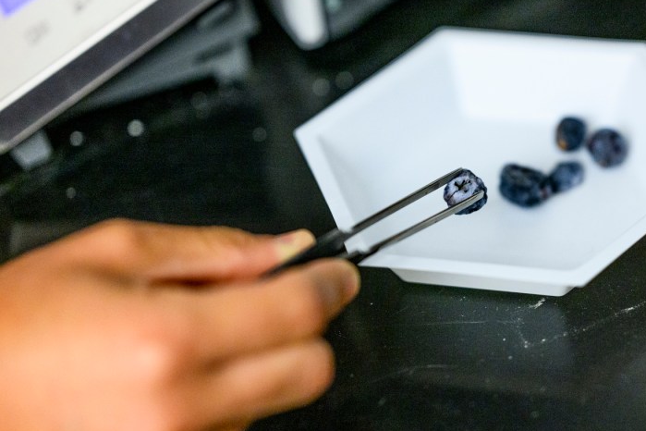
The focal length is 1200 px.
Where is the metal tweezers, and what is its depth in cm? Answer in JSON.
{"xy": [340, 235], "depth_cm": 31.0}
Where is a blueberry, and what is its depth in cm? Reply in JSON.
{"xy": [524, 185], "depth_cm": 36.9}
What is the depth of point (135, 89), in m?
0.41
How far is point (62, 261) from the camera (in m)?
0.29
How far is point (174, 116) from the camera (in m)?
0.42
